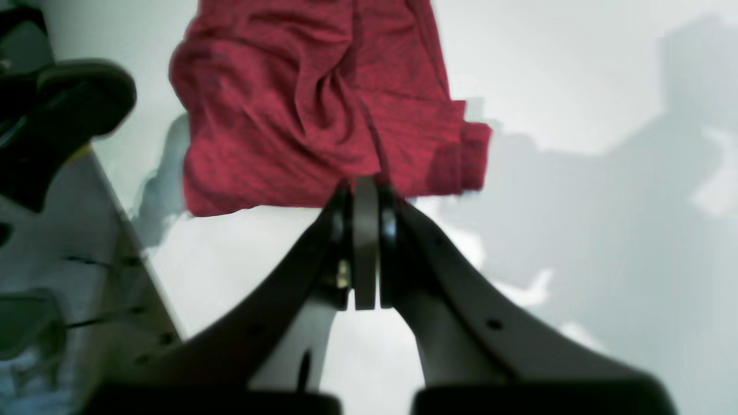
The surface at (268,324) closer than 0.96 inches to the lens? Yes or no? no
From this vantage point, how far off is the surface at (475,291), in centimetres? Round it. The depth is 6 centimetres.
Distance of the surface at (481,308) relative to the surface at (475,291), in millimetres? Estimated: 5 millimetres.
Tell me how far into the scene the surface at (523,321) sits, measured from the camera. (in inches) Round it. 2 inches, roughly.
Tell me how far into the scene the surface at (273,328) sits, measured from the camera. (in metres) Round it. It's about 0.06 metres away.
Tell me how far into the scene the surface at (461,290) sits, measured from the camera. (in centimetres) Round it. Maybe 6 centimetres.
